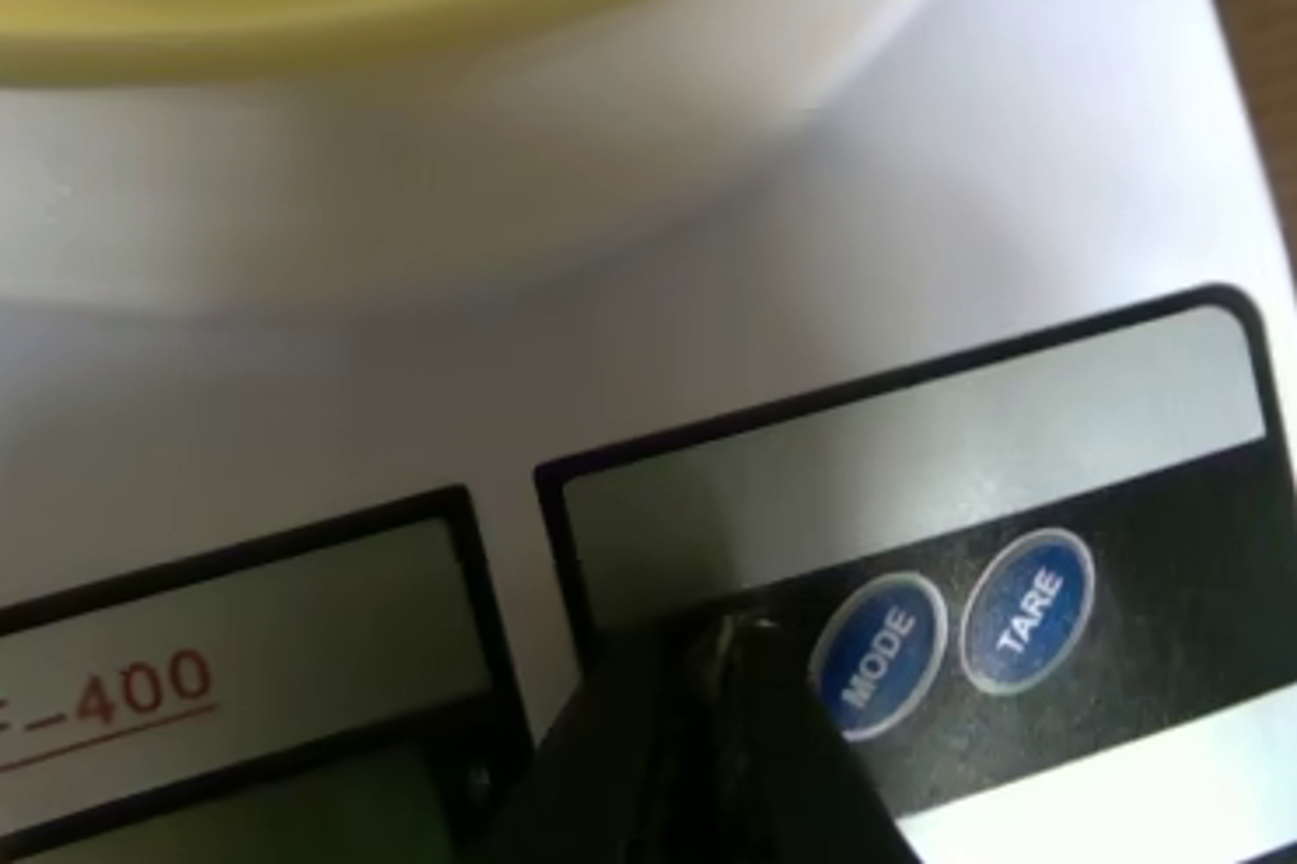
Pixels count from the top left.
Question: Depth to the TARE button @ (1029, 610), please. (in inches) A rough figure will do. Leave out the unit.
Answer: 4

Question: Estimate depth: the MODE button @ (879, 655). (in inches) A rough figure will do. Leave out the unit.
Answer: 4

